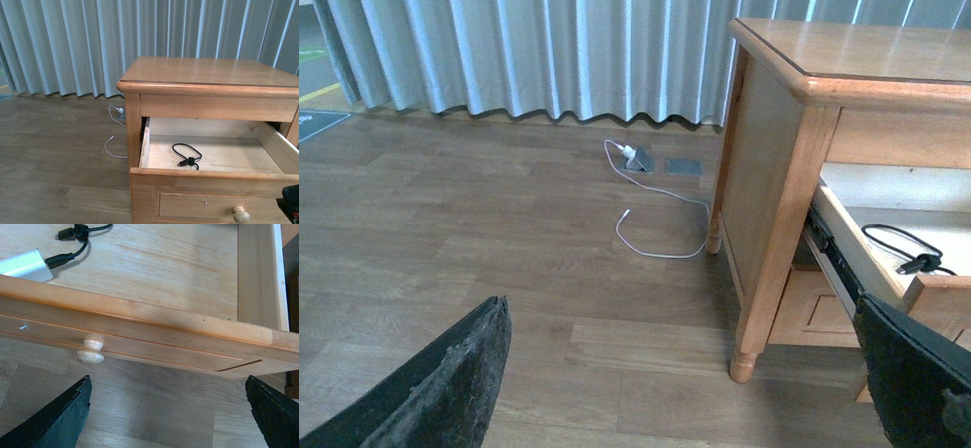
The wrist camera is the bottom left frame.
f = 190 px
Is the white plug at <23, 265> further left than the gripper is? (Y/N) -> Y.
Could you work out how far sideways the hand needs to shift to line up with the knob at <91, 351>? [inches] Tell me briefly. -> Maybe 2.4 inches left.
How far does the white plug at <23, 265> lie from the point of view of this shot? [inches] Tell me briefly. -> About 7.7 inches from the camera.
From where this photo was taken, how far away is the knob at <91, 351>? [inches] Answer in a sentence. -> That's 6.6 inches.
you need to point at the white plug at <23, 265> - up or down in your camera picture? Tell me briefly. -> Up.
